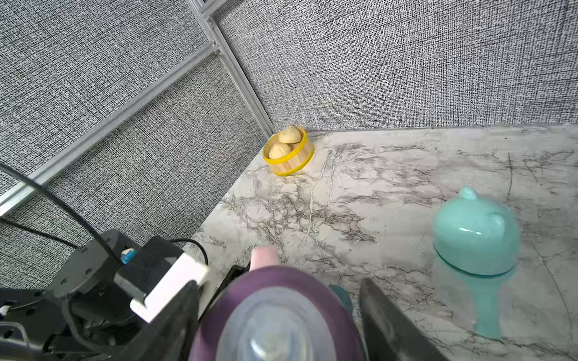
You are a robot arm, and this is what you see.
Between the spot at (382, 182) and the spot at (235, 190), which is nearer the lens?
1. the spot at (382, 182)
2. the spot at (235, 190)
1. the spot at (382, 182)
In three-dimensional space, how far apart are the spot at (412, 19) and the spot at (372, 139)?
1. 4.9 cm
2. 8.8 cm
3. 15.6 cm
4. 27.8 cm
4. 27.8 cm
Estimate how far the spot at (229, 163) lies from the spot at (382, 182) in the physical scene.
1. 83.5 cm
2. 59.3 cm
2. 59.3 cm
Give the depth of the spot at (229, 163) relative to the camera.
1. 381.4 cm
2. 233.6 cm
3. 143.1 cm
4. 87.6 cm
4. 87.6 cm
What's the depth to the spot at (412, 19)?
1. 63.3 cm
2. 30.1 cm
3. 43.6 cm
3. 43.6 cm
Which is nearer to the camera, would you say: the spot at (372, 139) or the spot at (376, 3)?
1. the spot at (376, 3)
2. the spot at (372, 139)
1. the spot at (376, 3)
